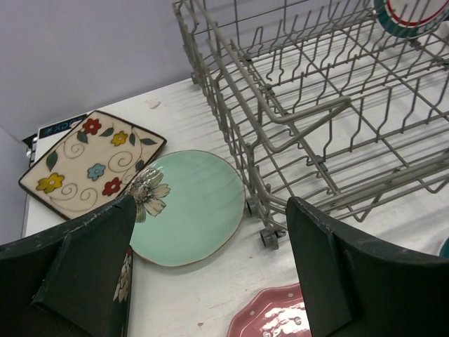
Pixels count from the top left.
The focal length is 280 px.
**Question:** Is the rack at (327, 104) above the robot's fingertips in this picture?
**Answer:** yes

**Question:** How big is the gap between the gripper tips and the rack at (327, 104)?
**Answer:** 0.122 m

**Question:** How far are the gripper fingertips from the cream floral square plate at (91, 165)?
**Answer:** 0.438 m

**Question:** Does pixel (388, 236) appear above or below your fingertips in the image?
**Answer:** below

